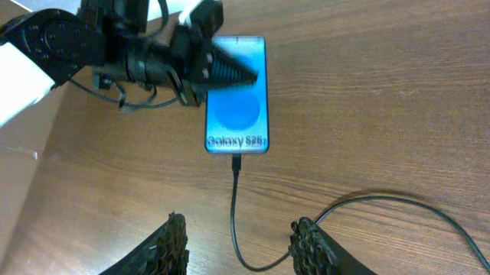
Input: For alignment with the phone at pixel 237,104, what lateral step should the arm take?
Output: Left: 8 millimeters.
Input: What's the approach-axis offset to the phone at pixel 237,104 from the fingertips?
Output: Around 229 millimeters.
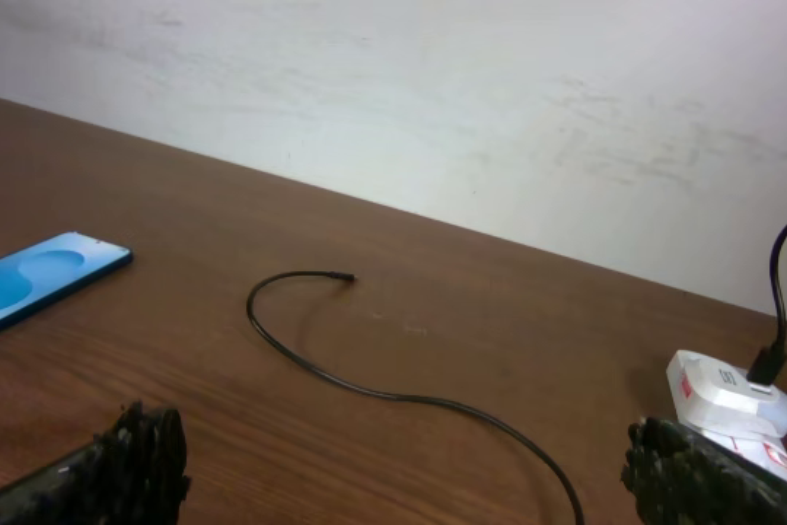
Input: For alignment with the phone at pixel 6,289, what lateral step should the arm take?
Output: Left: 315 millimeters.
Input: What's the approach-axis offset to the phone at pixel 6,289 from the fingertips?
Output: Around 243 millimeters.
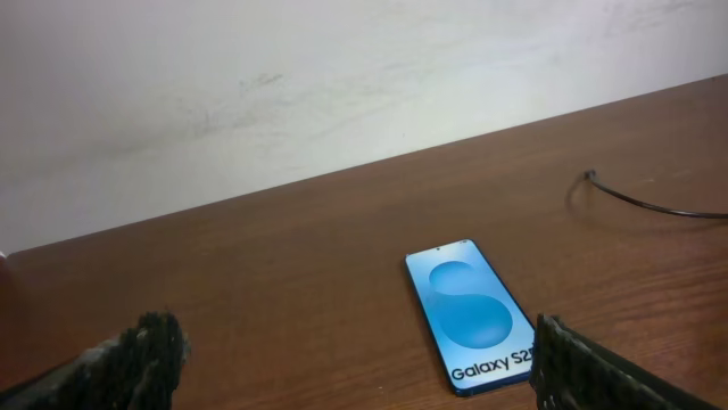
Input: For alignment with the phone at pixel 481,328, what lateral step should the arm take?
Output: Right: 93 millimeters.
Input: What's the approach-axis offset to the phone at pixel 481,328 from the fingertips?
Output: Around 148 millimeters.
